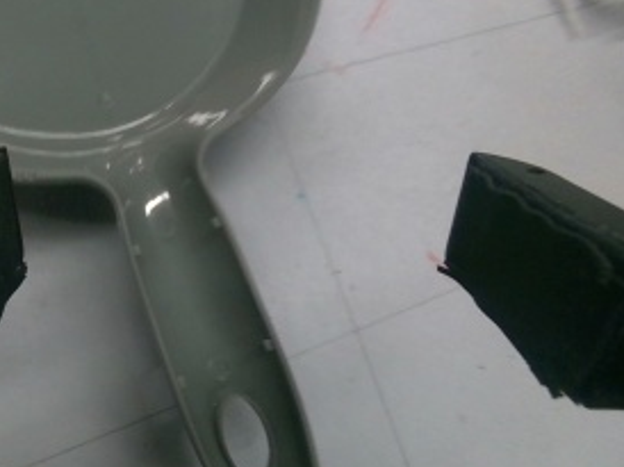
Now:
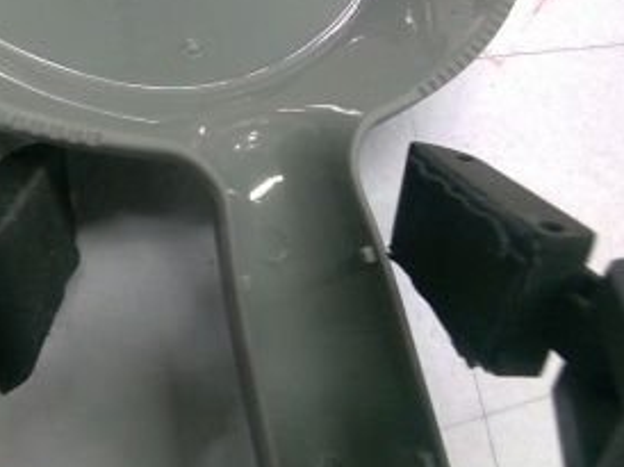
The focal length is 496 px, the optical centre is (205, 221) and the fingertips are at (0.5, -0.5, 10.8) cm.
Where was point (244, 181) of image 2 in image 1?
[136, 195]
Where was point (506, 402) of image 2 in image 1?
[372, 318]
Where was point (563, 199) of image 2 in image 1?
[403, 166]
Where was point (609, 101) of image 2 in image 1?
[433, 87]
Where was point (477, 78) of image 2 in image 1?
[326, 86]
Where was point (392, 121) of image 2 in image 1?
[258, 130]
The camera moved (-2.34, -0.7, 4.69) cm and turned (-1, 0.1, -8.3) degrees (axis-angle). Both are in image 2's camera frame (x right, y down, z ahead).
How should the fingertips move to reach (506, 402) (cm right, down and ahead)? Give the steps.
In image 1: (372, 318)
Lens distortion: small
Without the rotation = (372, 318) rotated by (1, -0.1, 8.3) degrees = (355, 332)
Parallax in x = 355 - 506 = -151 px
Pixels from centre = 355 - 205 = 150 px
Depth = (focal length × move right - pixels from centre × move ahead) / parallax = (496 × (-2.34) - 150 × 4.69) / (-151) = (-1160.64 - 703.5) / (-151) = -1864.14 / (-151) = 12.3 cm
Right of the camera = (x - centre x) × depth / focal length = (506 - 205) × 12.3 / 496 = 7.5 cm
Down from the camera = (y - centre y) × depth / focal length = (402 - 221) × 12.3 / 496 = 4.5 cm
Offset = (right, down, depth) - fingertips = (7.5, 4.5, 12.3) - (0.5, -0.5, 10.8) = (7.0, 5.0, 1.5) cm
Between the fingers? no
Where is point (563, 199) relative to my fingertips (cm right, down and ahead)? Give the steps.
In image 1: (403, 166)
Lens distortion: small
Without the rotation = (403, 166) rotated by (1, -0.1, 8.3) degrees = (409, 186)
Parallax in x = 409 - 563 = -154 px
Pixels from centre = 409 - 205 = 204 px
Depth = (focal length × move right - pixels from centre × move ahead) / parallax = (496 × (-2.34) - 204 × 4.69) / (-154) = (-1160.64 - 956.76) / (-154) = -2117.4 / (-154) = 13.7 cm
Right of the camera = (x - centre x) × depth / focal length = (563 - 205) × 13.7 / 496 = 9.9 cm
Down from the camera = (y - centre y) × depth / focal length = (199 - 221) × 13.7 / 496 = -0.6 cm
Offset = (right, down, depth) - fingertips = (9.9, -0.6, 13.7) - (0.5, -0.5, 10.8) = (9.4, -0.1, 2.9) cm
Between the fingers? no
